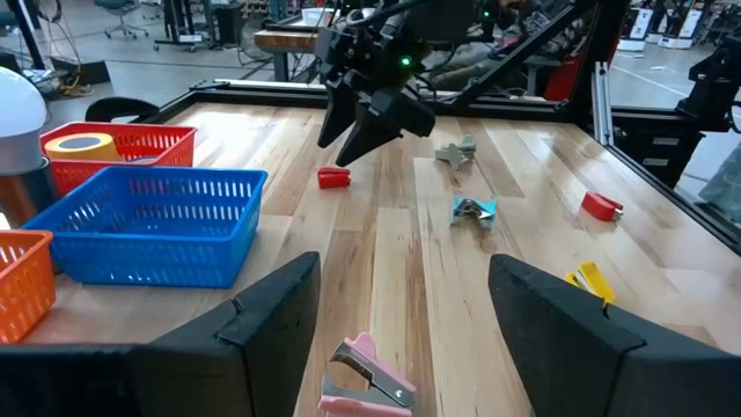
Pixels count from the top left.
Tearing strips off a print of this image starting at its bottom, which of the yellow tape roll at 88,146 or the pink staple remover at 387,400 is torn away first? -> the pink staple remover
By the rule that equal-sized things look smaller with distance, which of two equal-sized objects at these positions would seem largest, the yellow tape roll at 88,146 or the pink staple remover at 387,400? -> the pink staple remover
After a 180-degree roll of the camera about its lens axis, is the yellow tape roll at 88,146 pictured to the right or left of the pink staple remover at 387,400? -> right
Suppose the pink staple remover at 387,400 and the yellow tape roll at 88,146 traded spots. Would the pink staple remover at 387,400 then be farther from the camera than the yellow tape roll at 88,146? -> yes
If the pink staple remover at 387,400 is nudged a bit to the right in the camera view, does the horizontal gap between it and the yellow tape roll at 88,146 shrink? -> no
